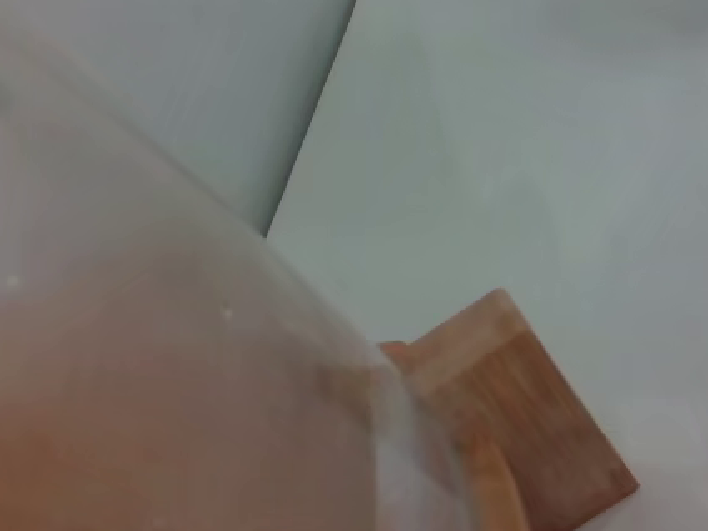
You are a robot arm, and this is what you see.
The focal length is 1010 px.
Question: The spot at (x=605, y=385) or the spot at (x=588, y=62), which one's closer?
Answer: I'd say the spot at (x=605, y=385).

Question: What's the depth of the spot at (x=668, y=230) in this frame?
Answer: It's 14.4 inches away.

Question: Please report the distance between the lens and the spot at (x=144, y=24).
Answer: I'd say 15.0 inches.

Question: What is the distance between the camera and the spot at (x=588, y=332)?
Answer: About 14.3 inches.

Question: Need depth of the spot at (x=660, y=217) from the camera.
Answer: I'd estimate 14.6 inches.

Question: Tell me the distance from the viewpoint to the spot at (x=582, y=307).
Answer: The spot at (x=582, y=307) sits about 14.5 inches away.

